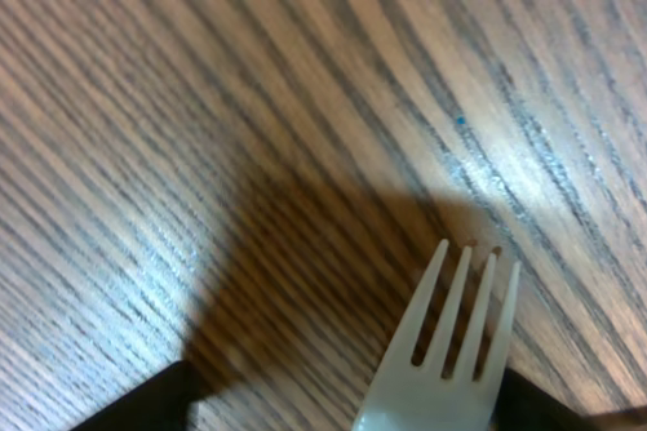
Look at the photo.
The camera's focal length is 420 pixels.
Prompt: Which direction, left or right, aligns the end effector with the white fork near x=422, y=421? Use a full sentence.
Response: Horizontally, the white fork near x=422, y=421 is offset from the gripper to the right.

